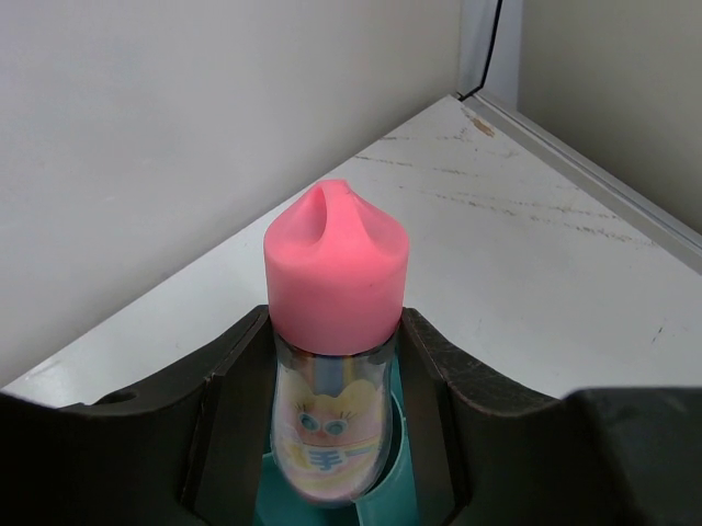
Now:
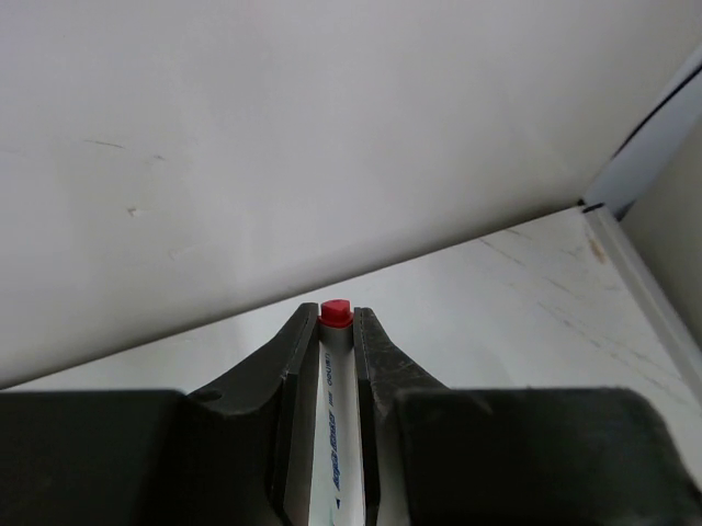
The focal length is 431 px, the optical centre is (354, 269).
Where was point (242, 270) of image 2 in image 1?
[82, 258]
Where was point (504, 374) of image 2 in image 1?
[418, 277]
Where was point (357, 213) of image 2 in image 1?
[182, 151]
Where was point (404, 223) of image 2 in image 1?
[254, 156]
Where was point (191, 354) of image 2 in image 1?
[61, 378]
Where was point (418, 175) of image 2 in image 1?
[227, 84]
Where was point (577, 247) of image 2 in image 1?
[461, 130]
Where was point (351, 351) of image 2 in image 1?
moved
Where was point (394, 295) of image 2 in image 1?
hidden
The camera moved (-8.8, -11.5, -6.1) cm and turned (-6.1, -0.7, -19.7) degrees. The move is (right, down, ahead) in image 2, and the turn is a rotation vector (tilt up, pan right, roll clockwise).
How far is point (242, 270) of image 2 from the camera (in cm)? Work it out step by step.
Same point in image 1: (82, 258)
Lens distortion: small
Corrected for the turn = (82, 258) rotated by (6.1, 0.7, 19.7) degrees = (112, 121)
Parallax in y = 121 - 270 = -149 px
Pixels from centre = 121 - 269 = -148 px
Depth = (focal length * move down - pixels from centre * move ahead) / parallax = (431 * (-11.5) - (-148) * (-6.1)) / (-149) = (-4956.5 - 902.8) / (-149) = -5859.3 / (-149) = 39.3 cm
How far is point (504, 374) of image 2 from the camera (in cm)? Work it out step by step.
Same point in image 1: (418, 277)
Lens distortion: small
Corrected for the turn = (418, 277) rotated by (6.1, 0.7, 19.7) degrees = (425, 254)
Parallax in y = 254 - 374 = -120 px
Pixels from centre = 254 - 269 = -15 px
Depth = (focal length * move down - pixels from centre * move ahead) / parallax = (431 * (-11.5) - (-15) * (-6.1)) / (-120) = (-4956.5 - 91.5) / (-120) = -5048 / (-120) = 42.1 cm
